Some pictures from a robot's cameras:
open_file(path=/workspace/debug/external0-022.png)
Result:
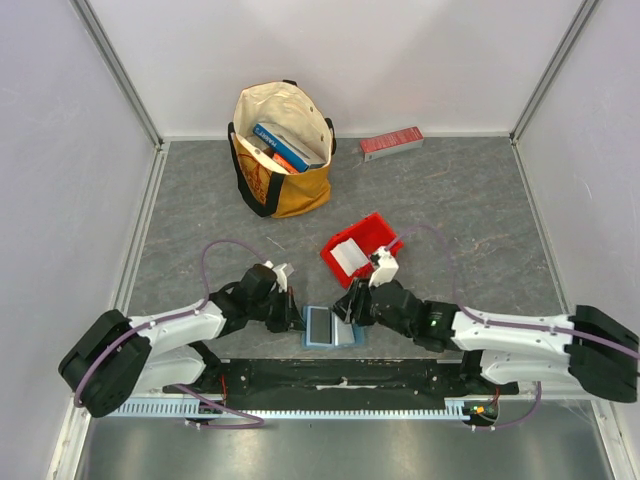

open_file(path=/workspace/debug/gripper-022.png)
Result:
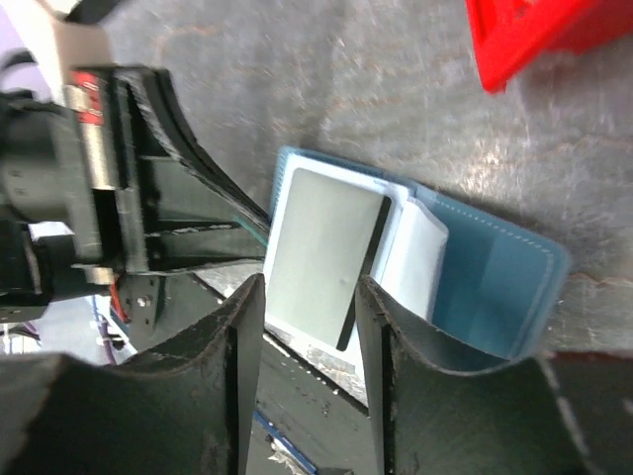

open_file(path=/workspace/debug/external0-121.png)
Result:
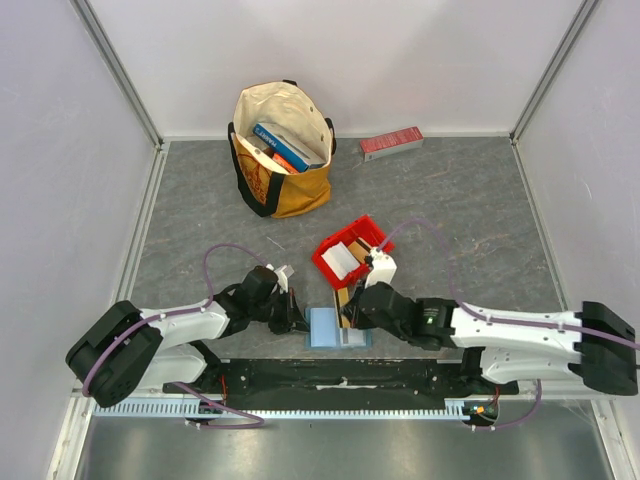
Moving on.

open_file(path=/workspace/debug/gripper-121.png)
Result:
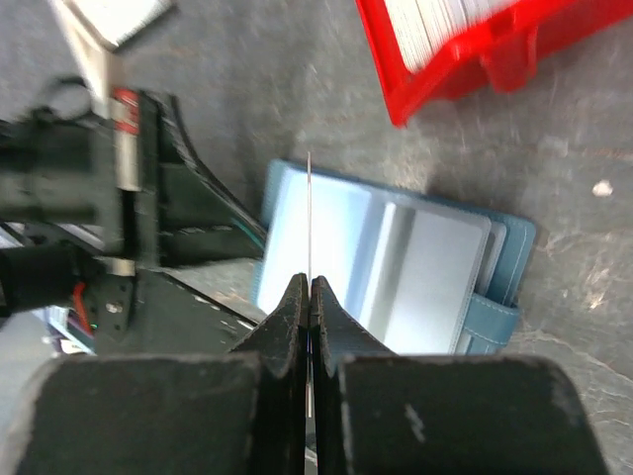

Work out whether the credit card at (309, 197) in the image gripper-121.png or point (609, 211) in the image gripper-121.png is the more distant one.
the credit card at (309, 197) in the image gripper-121.png
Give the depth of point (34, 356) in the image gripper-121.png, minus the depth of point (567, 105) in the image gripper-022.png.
0.312 m
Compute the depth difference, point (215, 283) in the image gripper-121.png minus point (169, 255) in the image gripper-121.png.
approx. 0.071 m
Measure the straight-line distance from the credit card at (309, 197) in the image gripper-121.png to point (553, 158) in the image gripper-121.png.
approx. 0.130 m
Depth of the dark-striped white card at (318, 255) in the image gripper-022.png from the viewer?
approx. 0.199 m
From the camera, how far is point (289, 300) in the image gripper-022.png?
approx. 0.213 m
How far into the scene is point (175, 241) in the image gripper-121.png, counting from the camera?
approx. 0.235 m
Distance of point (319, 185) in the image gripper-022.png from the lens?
approx. 0.191 m
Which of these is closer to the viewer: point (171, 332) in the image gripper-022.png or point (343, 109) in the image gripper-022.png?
point (343, 109) in the image gripper-022.png
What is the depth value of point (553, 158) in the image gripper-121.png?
approx. 0.188 m
